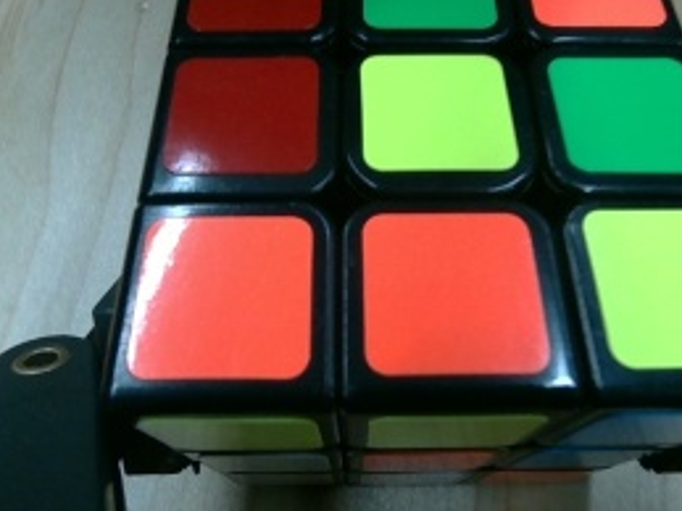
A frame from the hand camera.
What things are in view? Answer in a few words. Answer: puzzle cube, black gripper parts, pale wooden surface
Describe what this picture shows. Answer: A close-up of a scrambled puzzle cube with red, orange, green and yellow-green squares on top, above a pale wood-grain surface, with dark gripper parts near the lower edges.
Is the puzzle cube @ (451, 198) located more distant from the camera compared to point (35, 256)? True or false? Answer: False.
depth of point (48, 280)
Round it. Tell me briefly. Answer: It's 11 centimeters away.
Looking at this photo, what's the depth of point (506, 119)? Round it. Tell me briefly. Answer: I'd say 5 centimeters.
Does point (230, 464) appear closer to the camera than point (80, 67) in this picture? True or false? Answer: True.
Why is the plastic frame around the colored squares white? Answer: The plastic around the colored squares is black, not white.
